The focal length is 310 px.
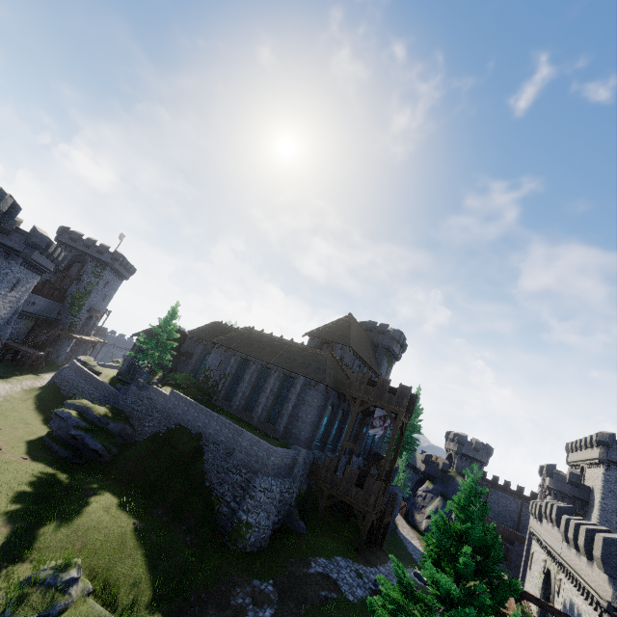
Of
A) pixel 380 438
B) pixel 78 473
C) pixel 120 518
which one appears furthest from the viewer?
pixel 380 438

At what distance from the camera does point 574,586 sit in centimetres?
2312

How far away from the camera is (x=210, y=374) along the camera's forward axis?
3488 cm

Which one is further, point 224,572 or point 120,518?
point 120,518

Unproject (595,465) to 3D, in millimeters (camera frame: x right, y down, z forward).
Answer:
(41429, 22629, 44562)

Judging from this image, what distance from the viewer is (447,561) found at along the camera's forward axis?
990 centimetres

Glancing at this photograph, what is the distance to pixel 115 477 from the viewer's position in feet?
79.4

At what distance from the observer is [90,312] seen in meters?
59.0

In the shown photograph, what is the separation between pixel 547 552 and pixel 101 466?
4486 cm

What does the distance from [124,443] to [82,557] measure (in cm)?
1333

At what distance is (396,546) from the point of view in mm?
38906

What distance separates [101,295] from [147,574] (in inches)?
2317

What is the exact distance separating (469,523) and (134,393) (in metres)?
32.5

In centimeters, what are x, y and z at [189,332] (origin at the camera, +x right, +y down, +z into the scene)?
(-1681, 334, 4356)

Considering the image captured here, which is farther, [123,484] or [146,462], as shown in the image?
[146,462]

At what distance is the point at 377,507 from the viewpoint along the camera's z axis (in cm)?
2484

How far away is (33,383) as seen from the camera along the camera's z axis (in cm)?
4019

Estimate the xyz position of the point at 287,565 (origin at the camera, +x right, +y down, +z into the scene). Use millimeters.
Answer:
(-1278, 15836, 19016)

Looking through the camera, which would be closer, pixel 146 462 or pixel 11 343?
pixel 146 462

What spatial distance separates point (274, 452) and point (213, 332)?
23.7m

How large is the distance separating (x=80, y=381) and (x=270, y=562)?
31465mm

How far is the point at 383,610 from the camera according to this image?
10141mm

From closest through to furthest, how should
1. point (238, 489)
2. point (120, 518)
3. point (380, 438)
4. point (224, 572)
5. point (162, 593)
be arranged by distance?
point (162, 593)
point (224, 572)
point (120, 518)
point (238, 489)
point (380, 438)
